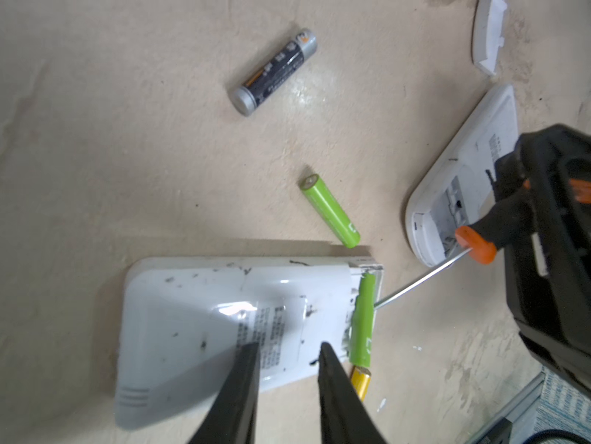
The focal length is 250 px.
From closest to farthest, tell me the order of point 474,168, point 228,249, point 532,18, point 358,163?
point 228,249
point 358,163
point 474,168
point 532,18

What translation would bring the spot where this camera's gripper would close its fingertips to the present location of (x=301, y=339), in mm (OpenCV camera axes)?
(7, 0, 15)

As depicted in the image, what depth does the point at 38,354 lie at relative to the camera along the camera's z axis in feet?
0.24

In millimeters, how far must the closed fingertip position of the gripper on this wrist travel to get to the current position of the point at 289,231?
50

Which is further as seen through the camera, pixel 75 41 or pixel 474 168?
pixel 474 168

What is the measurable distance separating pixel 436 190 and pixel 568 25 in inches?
12.60

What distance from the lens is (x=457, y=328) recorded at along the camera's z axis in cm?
24.6

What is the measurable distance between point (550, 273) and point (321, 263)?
0.295 ft

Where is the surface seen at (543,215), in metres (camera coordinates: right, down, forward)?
(0.099, -0.003, 0.102)

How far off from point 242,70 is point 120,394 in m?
0.11

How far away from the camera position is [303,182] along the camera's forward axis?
11.8 cm

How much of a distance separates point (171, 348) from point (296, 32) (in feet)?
0.41

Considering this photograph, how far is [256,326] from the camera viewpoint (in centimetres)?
9.7

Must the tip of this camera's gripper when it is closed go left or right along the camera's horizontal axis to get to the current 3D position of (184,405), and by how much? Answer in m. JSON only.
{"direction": "left", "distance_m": 0.034}

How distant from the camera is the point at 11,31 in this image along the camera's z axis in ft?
0.20

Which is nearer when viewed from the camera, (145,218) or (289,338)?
(145,218)

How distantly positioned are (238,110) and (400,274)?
146 mm

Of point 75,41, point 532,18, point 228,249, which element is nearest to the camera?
point 75,41

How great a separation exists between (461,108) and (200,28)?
0.19 metres

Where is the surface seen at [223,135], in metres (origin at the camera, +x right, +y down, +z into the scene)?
(-0.028, -0.032, 0.095)

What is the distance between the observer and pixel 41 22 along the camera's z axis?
0.06m

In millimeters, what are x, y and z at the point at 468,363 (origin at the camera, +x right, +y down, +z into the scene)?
(185, 141, 276)

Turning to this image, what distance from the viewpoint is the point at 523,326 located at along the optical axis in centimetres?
13.3

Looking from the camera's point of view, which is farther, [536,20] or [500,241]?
[536,20]

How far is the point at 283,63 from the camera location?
0.309 ft

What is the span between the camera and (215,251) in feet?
0.33

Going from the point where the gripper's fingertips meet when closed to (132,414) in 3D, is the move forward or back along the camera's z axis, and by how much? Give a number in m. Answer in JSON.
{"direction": "back", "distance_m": 0.018}
